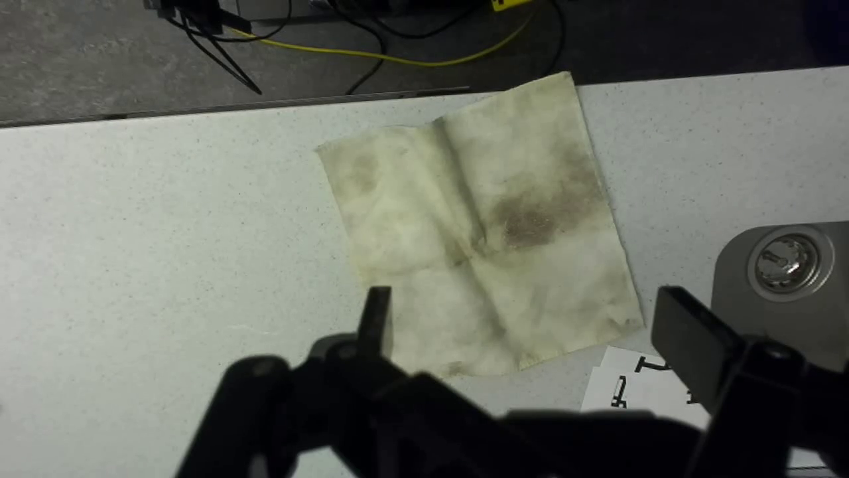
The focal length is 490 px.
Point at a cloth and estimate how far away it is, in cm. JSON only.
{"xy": [469, 194], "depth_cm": 49.6}
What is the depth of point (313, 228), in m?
0.51
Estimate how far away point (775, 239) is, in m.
0.49
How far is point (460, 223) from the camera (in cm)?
50.0
